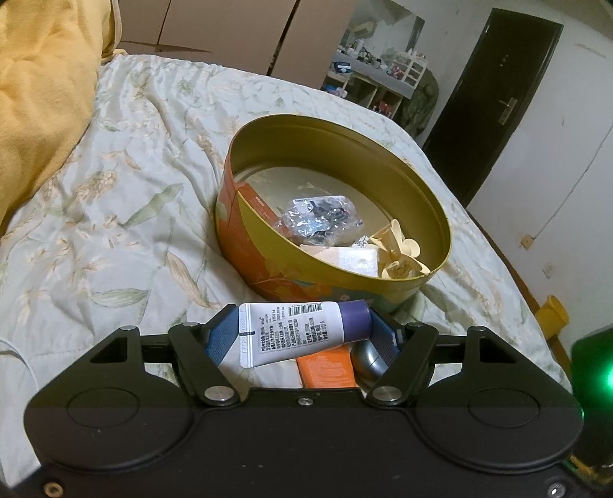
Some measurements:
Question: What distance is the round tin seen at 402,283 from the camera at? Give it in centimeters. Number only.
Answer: 22.4

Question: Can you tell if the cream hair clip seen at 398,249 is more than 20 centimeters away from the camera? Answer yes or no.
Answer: yes

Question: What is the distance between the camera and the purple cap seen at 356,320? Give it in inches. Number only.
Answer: 5.4

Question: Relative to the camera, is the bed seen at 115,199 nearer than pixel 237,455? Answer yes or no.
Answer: no

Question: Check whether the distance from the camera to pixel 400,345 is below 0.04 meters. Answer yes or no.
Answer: no

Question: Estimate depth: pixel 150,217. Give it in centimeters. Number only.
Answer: 26.1

